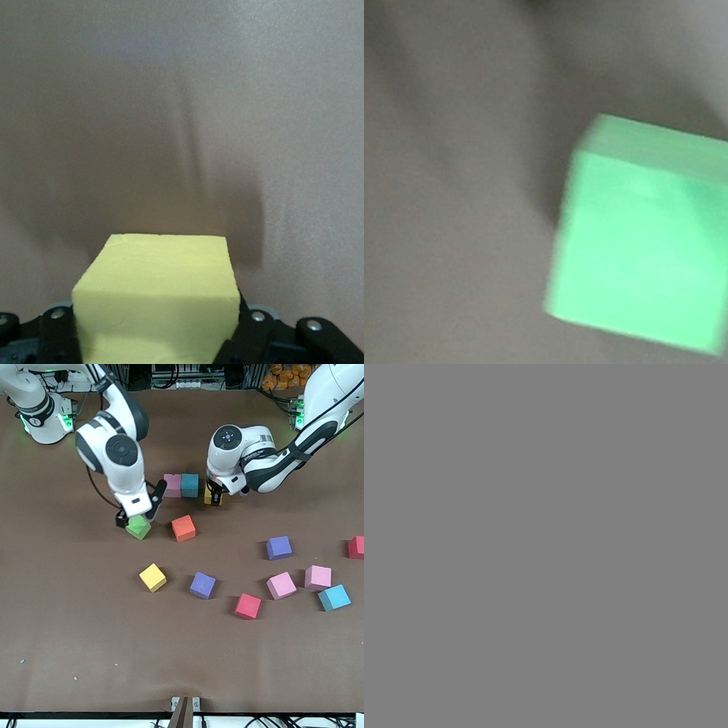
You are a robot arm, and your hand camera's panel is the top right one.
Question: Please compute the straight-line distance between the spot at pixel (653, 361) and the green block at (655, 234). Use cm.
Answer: About 10.1 centimetres.

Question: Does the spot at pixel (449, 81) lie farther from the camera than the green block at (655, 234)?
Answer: Yes.

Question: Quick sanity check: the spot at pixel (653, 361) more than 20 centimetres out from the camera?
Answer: Yes.

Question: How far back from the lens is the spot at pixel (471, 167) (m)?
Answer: About 0.285 metres.

